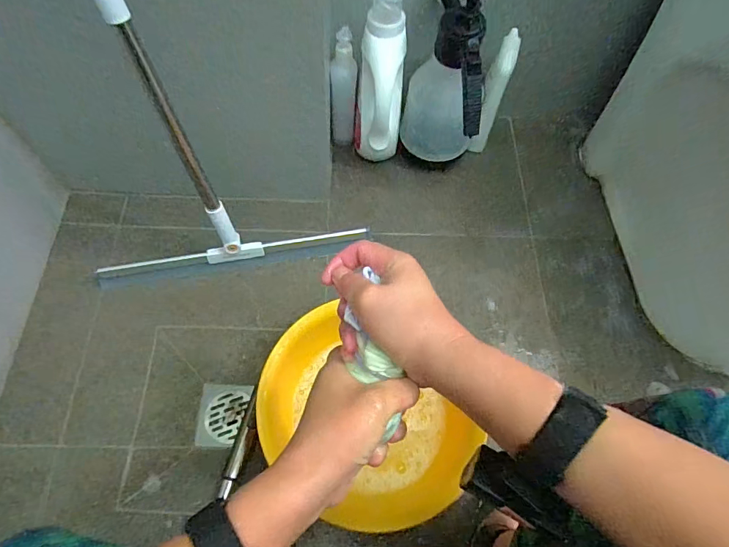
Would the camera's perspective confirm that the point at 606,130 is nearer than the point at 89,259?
No

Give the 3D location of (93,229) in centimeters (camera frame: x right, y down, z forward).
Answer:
(-51.3, -8.2, 79.8)

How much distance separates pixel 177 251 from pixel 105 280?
12.8cm

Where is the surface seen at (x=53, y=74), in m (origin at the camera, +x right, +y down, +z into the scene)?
(-0.519, -0.331, 0.714)

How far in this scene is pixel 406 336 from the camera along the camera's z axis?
0.952 ft

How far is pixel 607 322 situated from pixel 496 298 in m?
0.199

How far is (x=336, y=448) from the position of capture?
273 millimetres

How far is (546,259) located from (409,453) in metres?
0.466

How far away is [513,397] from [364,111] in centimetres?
65.9

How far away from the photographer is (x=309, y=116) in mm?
832

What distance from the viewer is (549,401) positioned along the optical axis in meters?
0.253

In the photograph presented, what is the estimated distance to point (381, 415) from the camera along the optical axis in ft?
0.937

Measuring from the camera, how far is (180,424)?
65.8 cm

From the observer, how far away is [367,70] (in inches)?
29.10

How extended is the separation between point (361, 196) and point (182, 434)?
1.781ft

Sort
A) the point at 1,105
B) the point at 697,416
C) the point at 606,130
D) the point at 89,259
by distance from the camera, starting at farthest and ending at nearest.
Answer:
the point at 606,130
the point at 89,259
the point at 1,105
the point at 697,416

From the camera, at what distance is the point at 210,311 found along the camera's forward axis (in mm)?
746

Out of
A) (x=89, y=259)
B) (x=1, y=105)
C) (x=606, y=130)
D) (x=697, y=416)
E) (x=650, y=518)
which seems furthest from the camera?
(x=606, y=130)

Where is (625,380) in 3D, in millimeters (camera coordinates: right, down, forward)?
(437, 181, 712)

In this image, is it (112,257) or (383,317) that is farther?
(112,257)

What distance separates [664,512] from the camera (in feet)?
0.688

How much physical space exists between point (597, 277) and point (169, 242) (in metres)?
0.793

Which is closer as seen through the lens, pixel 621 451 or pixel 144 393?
pixel 621 451
